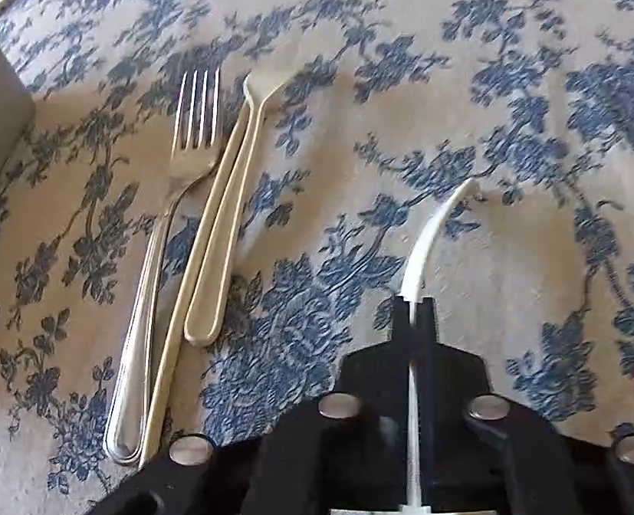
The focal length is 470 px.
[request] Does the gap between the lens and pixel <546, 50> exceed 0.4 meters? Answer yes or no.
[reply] no
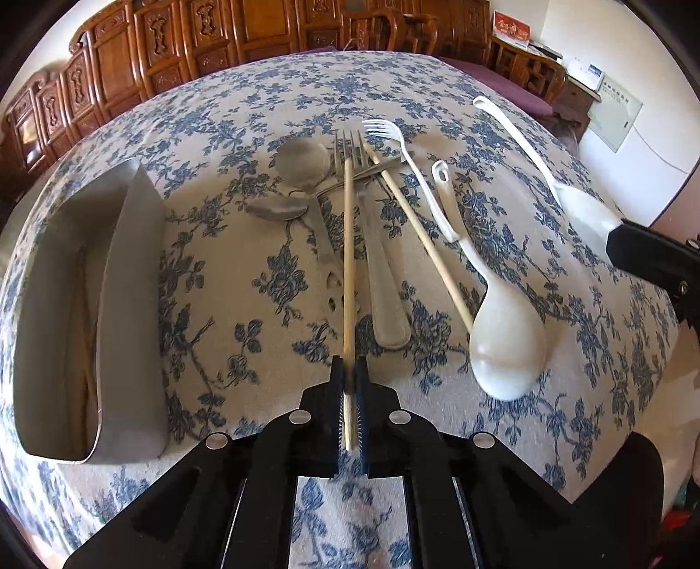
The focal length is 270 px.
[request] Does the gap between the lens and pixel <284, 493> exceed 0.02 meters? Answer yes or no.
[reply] yes
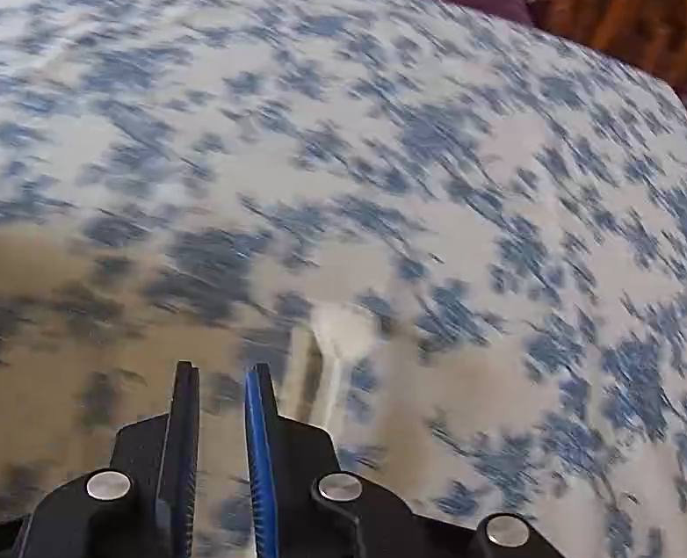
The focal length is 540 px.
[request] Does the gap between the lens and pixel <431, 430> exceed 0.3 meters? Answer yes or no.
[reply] no
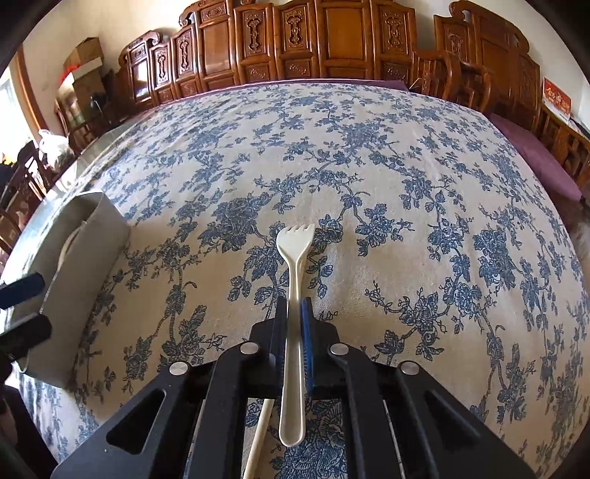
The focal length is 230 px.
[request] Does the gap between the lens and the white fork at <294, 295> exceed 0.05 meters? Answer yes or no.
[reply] yes
